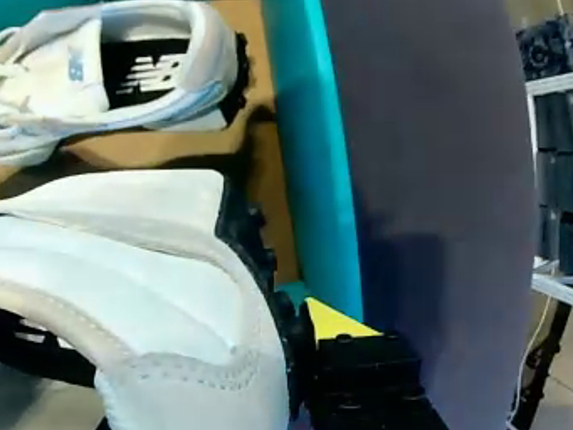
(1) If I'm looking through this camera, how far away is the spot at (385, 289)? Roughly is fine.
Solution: Approximately 35 cm
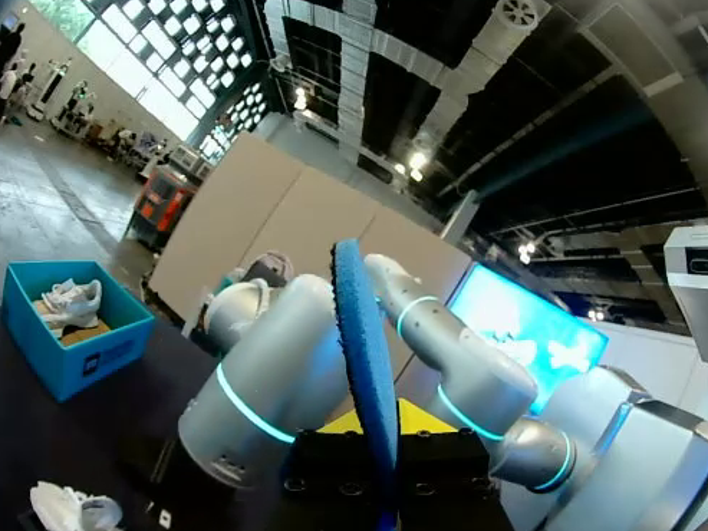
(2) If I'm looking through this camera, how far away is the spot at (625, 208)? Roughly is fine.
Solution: Approximately 373 cm
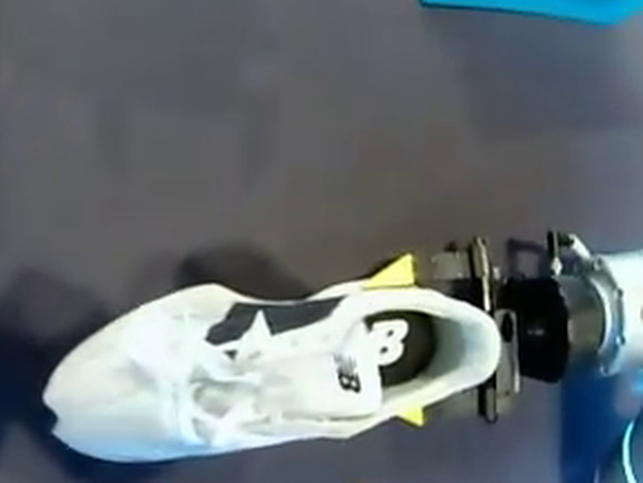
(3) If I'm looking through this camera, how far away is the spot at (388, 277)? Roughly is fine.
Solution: Approximately 33 cm
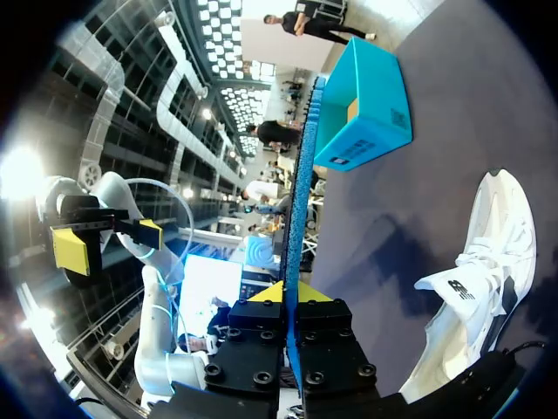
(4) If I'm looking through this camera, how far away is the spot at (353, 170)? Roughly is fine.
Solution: Approximately 59 cm
